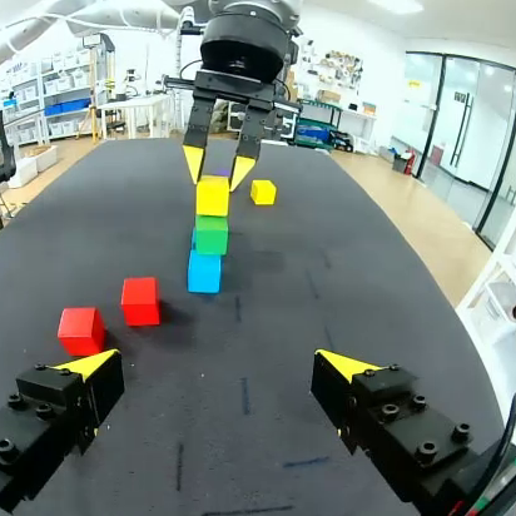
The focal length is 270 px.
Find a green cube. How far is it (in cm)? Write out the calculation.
Location: (209, 227)
Edge pixels: (211, 217), (211, 254)
Apparent size = 254 − 217 = 37 px
Real size ≈ 3.6 cm
Distance from the camera = focal length × real size / apparent size = 270 × 3.6 / 37 = 26.3 cm
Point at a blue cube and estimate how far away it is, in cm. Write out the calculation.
Location: (203, 267)
Edge pixels: (204, 254), (204, 292)
Apparent size = 292 − 254 = 38 px
Real size ≈ 3.6 cm
Distance from the camera = focal length × real size / apparent size = 270 × 3.6 / 38 = 25.6 cm
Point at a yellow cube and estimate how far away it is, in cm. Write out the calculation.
Location: (212, 188)
Edge pixels: (197, 196), (228, 196)
Apparent size = 228 − 197 = 31 px
Real size ≈ 2.9 cm
Distance from the camera = focal length × real size / apparent size = 270 × 2.9 / 31 = 25.3 cm
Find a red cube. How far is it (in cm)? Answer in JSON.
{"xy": [139, 292], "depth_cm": 21.4}
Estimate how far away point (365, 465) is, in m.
0.132
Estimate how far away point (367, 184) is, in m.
2.703
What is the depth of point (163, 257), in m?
0.298
